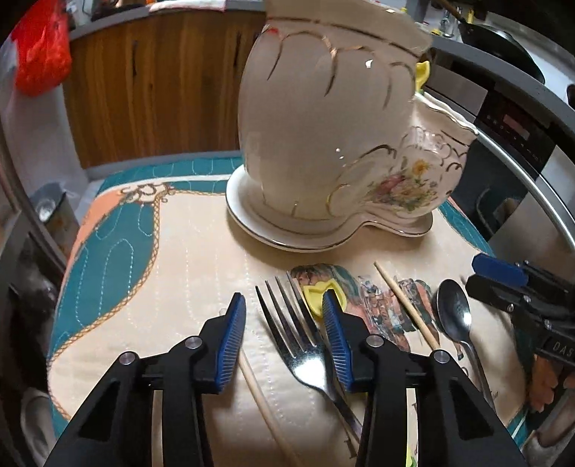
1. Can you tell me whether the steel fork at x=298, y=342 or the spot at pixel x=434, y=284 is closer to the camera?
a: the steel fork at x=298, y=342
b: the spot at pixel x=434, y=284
a
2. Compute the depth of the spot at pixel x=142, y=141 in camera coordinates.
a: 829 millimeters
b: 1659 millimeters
a
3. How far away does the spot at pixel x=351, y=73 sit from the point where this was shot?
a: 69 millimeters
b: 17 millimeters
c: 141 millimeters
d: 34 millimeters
a
